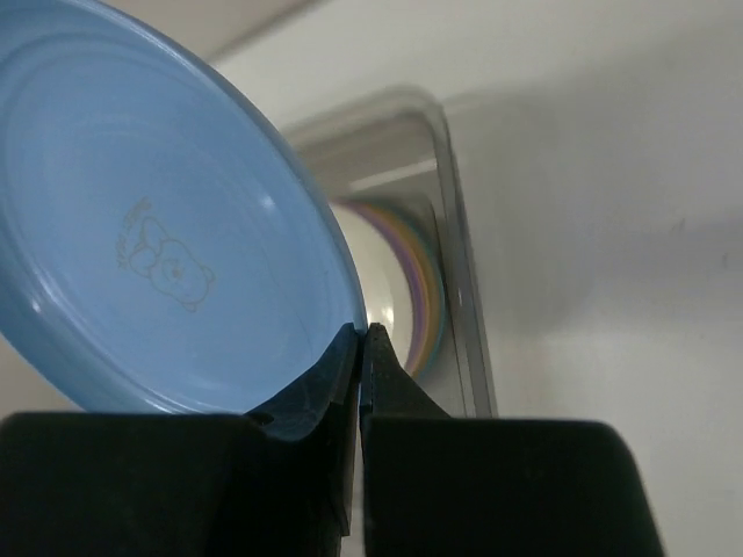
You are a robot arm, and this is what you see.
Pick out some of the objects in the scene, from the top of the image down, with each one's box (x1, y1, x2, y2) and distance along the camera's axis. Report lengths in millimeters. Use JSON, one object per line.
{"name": "metal tray", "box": [283, 89, 496, 417], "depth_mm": 441}
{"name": "white plate", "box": [331, 204, 413, 366], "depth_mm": 394}

